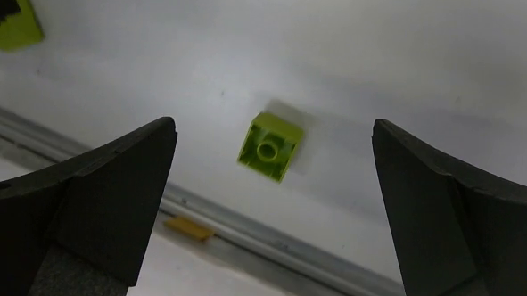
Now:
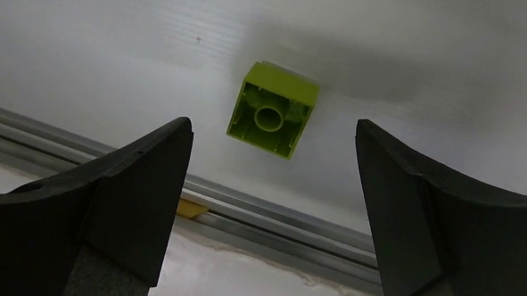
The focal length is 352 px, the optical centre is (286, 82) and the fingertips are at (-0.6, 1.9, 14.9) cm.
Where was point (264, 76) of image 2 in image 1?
[265, 121]
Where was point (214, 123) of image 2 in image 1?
[227, 155]
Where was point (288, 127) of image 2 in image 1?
[280, 159]
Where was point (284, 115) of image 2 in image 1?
[278, 150]
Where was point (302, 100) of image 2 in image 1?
[291, 138]
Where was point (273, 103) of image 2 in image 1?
[270, 141]
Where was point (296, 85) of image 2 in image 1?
[287, 128]
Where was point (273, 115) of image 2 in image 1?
[270, 149]
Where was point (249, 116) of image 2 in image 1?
[253, 149]
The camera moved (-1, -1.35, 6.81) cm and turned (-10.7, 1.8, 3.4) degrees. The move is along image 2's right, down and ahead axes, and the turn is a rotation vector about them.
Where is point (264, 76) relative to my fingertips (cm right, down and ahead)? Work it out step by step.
In image 1: (265, 121)
Lens distortion: small
With the camera's turn undone = (265, 121) rotated by (10.7, -1.8, -3.4) degrees = (254, 57)
Shift in y = 57 - 76 = -19 px
Pixels from centre = 57 - 82 = -25 px
Depth = (focal length * move down - pixels from centre * move ahead) / shift = (352 * (-1.35) - (-25) * 6.81) / (-19) = (-475.2 - (-170.25)) / (-19) = -304.95 / (-19) = 16.1 cm
Right of the camera = (x - centre x) * depth / focal length = (264 - 286) * 16.1 / 352 = -1.0 cm
Down from the camera = (y - centre y) * depth / focal length = (76 - 82) * 16.1 / 352 = -0.3 cm
Offset = (right, down, depth) - fingertips = (-1.0, -0.3, 16.1) - (-0.6, 1.9, 14.9) = (-0.4, -2.2, 1.2) cm
If I closed now, would that point be between the fingertips? no
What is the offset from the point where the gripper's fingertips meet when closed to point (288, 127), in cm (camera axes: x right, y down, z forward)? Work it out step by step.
In image 1: (280, 159)
Lens distortion: small
With the camera's turn undone = (280, 159) rotated by (10.7, -1.8, -3.4) degrees = (272, 93)
Shift in y = 93 - 127 = -34 px
Pixels from centre = 93 - 82 = 11 px
Depth = (focal length * move down - pixels from centre * move ahead) / shift = (352 * (-1.35) - 11 * 6.81) / (-34) = (-475.2 - 74.91) / (-34) = -550.11 / (-34) = 16.2 cm
Right of the camera = (x - centre x) * depth / focal length = (288 - 286) * 16.2 / 352 = 0.1 cm
Down from the camera = (y - centre y) * depth / focal length = (127 - 82) * 16.2 / 352 = 2.1 cm
Offset = (right, down, depth) - fingertips = (0.1, 2.1, 16.2) - (-0.6, 1.9, 14.9) = (0.7, 0.2, 1.3) cm
If I closed now, would that point be between the fingertips? maybe
